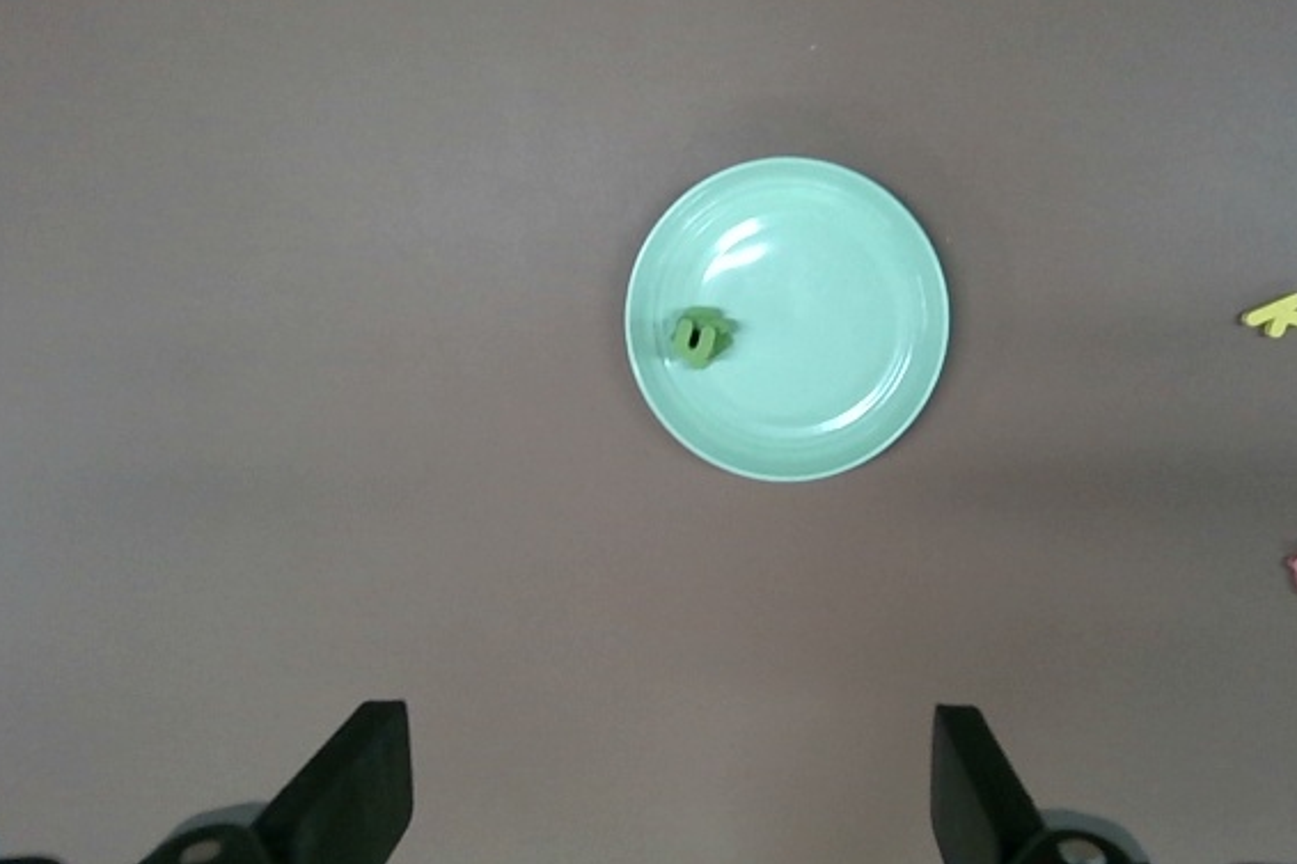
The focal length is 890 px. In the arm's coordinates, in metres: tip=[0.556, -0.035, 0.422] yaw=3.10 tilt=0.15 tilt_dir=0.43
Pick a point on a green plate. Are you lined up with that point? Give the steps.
Green plate: at (849, 271)
Spot straight below the gripper: (797, 415)
Offset right in the picture ≈ 0.033 m
Offset up in the picture ≈ 0.091 m
Picture right, in the arm's axes = (cos(yaw), sin(yaw)) = (cos(3.10), sin(3.10)) = (-0.999, 0.042)
Picture up, in the arm's axes = (-sin(yaw), cos(yaw)) = (-0.042, -0.999)
Move = offset right × picture right + offset up × picture up = 0.033 × (-0.999, 0.042) + 0.091 × (-0.042, -0.999) = (-0.037, -0.090) m
New position = tip + move = (0.556, -0.035) + (-0.037, -0.090) = (0.519, -0.125) m
Length of the move = √((-0.037)² + (-0.090)²) = 0.097 m
Lined up (within 0.02 m)? 0.097 ≥ 0.02, so no
